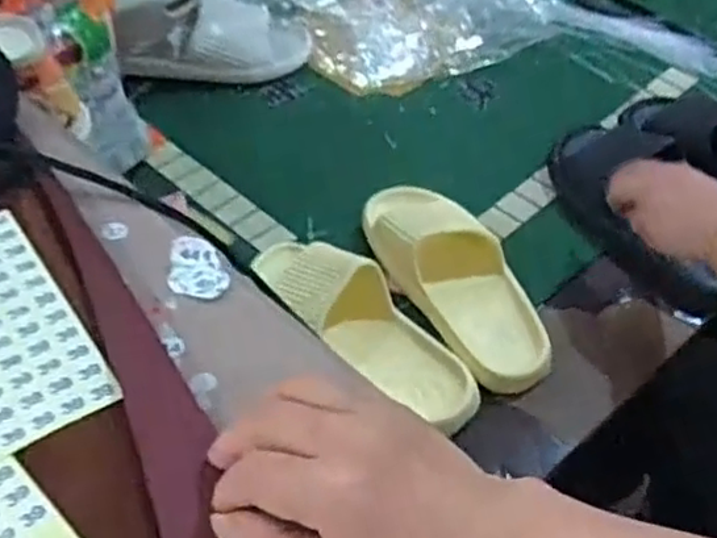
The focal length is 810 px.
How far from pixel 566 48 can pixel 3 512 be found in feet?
3.027

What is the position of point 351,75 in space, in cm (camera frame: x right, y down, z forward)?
(-0.3, -24.0, 106.0)

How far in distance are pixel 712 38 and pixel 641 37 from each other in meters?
0.092

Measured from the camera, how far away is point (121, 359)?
41.0cm

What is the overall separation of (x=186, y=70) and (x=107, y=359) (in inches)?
26.98

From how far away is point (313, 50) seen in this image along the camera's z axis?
1.098 meters

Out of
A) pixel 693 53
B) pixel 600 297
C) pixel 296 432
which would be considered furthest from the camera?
pixel 693 53

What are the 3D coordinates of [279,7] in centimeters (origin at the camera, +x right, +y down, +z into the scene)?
(-10.1, -35.3, 116.7)

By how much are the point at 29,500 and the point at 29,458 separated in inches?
0.92

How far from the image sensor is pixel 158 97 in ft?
3.328

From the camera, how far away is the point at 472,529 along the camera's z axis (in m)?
0.301

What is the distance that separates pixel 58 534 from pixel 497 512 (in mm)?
184

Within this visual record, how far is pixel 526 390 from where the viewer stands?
697 millimetres

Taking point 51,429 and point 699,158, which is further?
point 699,158

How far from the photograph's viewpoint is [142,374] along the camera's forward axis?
397mm

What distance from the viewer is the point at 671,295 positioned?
2.527 ft

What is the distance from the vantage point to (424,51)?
1.065 m

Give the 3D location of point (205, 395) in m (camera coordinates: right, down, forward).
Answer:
(-0.072, 0.062, 0.400)

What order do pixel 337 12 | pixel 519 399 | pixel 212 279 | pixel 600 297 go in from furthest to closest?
pixel 337 12, pixel 600 297, pixel 519 399, pixel 212 279

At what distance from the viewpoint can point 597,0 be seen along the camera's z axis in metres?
1.128

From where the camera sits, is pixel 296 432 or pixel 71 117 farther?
pixel 71 117

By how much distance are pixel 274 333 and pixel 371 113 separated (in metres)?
0.644

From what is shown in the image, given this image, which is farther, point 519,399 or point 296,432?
point 519,399
